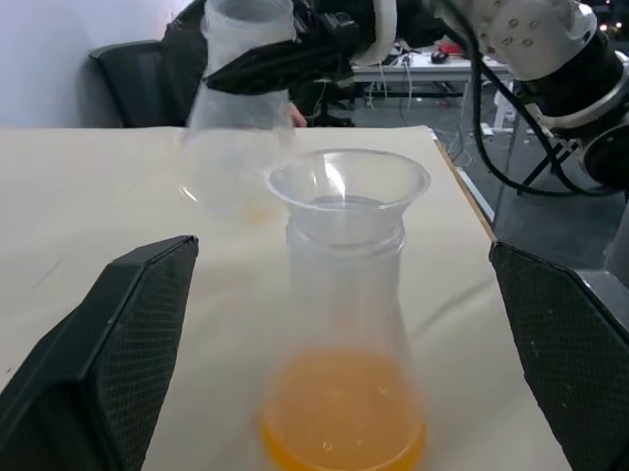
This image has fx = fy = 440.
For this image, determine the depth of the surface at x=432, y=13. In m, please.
0.249 m
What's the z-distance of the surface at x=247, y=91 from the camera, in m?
0.233 m
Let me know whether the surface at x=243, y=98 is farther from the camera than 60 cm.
nope
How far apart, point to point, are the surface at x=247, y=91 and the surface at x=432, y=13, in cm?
11.8 cm
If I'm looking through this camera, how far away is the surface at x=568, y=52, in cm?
26.3 cm
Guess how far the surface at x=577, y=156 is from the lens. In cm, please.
30.9 cm
